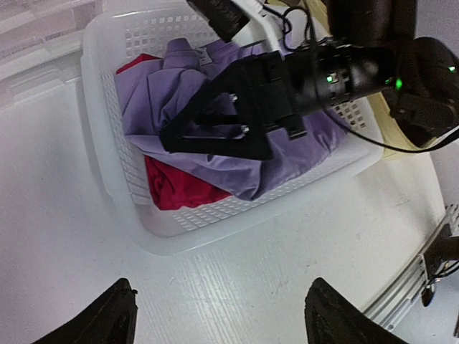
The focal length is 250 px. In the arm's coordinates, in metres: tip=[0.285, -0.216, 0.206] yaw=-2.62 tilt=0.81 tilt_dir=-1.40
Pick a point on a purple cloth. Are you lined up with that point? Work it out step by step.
Purple cloth: pixel (179, 93)
Going straight down, the gripper lands at: (165, 259)
Gap right in the picture ≈ -0.004 m
Gap up in the picture ≈ 0.173 m
Picture right, in the arm's axes = (cos(yaw), sin(yaw)) = (cos(-2.62), sin(-2.62)) = (-0.867, -0.498)
Picture up, in the arm's axes = (-sin(yaw), cos(yaw)) = (0.498, -0.867)
Move = gap right × picture right + gap up × picture up = -0.004 × (-0.867, -0.498) + 0.173 × (0.498, -0.867) = (0.090, -0.148) m
Goal = tip + move = (0.285, -0.216) + (0.090, -0.148) = (0.375, -0.364) m
Distance to move = √(0.090² + (-0.148)²) = 0.173 m
Lined up (within 0.02 m)? 0.173 ≥ 0.02, so no
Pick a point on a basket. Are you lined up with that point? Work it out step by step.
Basket: pixel (107, 143)
Going straight down, the gripper lands at: (165, 259)
Gap right in the picture ≈ -0.065 m
Gap up in the picture ≈ 0.097 m
Picture right, in the arm's axes = (cos(yaw), sin(yaw)) = (cos(-2.62), sin(-2.62)) = (-0.867, -0.498)
Picture up, in the arm's axes = (-sin(yaw), cos(yaw)) = (0.498, -0.867)
Move = gap right × picture right + gap up × picture up = -0.065 × (-0.867, -0.498) + 0.097 × (0.498, -0.867) = (0.105, -0.052) m
Goal = tip + move = (0.285, -0.216) + (0.105, -0.052) = (0.390, -0.268) m
Distance to move = √(0.105² + (-0.052)²) = 0.117 m
Lined up (within 0.02 m)? 0.117 ≥ 0.02, so no
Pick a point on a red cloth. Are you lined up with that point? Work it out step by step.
Red cloth: pixel (179, 188)
Going straight down, the gripper lands at: (165, 259)
Gap right in the picture ≈ 0.008 m
Gap up in the picture ≈ 0.078 m
Picture right, in the arm's axes = (cos(yaw), sin(yaw)) = (cos(-2.62), sin(-2.62)) = (-0.867, -0.498)
Picture up, in the arm's axes = (-sin(yaw), cos(yaw)) = (0.498, -0.867)
Move = gap right × picture right + gap up × picture up = 0.008 × (-0.867, -0.498) + 0.078 × (0.498, -0.867) = (0.032, -0.072) m
Goal = tip + move = (0.285, -0.216) + (0.032, -0.072) = (0.317, -0.288) m
Distance to move = √(0.032² + (-0.072)²) = 0.079 m
Lined up (within 0.02 m)? 0.079 ≥ 0.02, so no
